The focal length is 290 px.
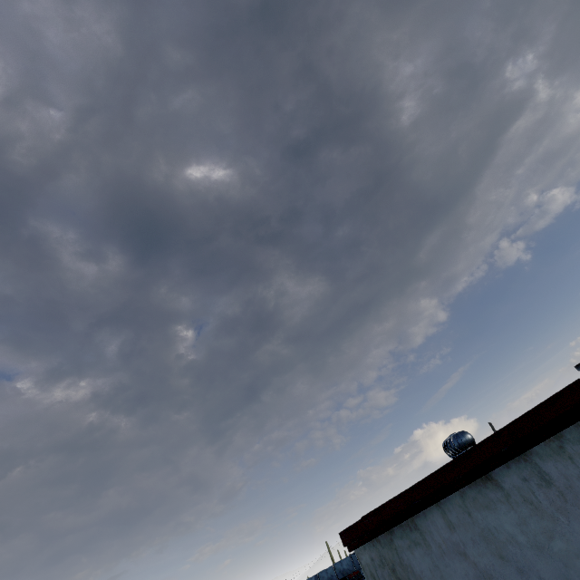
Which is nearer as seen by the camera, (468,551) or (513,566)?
(513,566)

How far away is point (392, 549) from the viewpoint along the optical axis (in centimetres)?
389

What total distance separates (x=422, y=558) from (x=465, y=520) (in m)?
0.83

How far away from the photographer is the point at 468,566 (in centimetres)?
321

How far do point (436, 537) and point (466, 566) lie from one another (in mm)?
350

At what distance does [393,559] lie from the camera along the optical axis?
386 centimetres

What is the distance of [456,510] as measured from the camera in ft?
11.1

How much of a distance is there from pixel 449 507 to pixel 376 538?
1.31m

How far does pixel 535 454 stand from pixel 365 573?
300 cm

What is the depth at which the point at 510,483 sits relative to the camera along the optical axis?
305 cm

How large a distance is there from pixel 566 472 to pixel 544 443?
258 mm

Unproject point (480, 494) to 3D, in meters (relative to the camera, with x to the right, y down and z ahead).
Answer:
(2.13, 2.28, 3.23)

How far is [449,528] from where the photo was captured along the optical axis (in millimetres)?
3418

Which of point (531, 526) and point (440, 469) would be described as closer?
point (531, 526)

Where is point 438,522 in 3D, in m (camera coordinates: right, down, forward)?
(1.80, 2.82, 3.52)

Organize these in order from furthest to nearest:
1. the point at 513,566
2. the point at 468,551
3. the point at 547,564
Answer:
the point at 468,551 > the point at 513,566 > the point at 547,564

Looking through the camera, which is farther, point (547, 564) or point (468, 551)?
point (468, 551)

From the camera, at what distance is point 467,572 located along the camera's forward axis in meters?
3.21

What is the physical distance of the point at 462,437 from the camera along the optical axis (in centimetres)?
547

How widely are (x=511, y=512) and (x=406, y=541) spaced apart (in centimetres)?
146

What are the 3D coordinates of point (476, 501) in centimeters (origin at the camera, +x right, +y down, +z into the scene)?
(209, 237, 325)

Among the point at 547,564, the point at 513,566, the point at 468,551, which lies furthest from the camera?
the point at 468,551

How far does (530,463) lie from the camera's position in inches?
116
